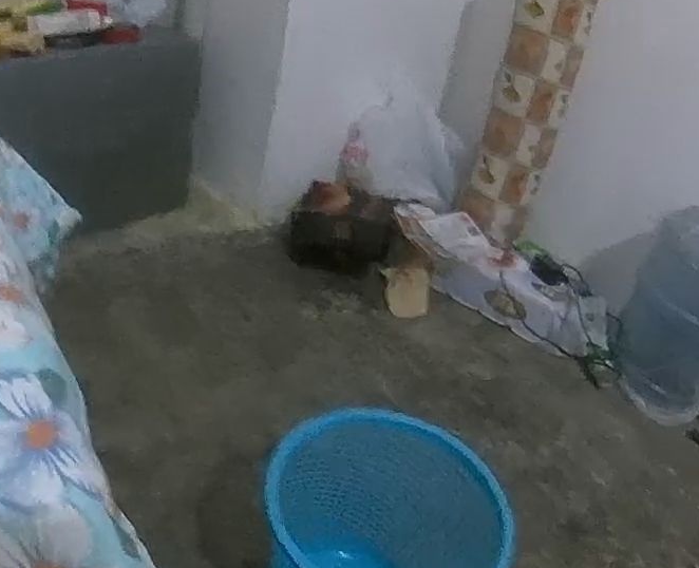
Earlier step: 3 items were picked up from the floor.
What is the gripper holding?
No gripper is visible, and nothing is seen being held.
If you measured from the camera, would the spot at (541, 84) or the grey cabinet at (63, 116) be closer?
Looking at the spot at (541, 84) and the grey cabinet at (63, 116), the camera sits closer to the grey cabinet.
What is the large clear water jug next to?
Green and dark cords on a white item
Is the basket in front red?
No, it's blue.
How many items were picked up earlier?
3 items
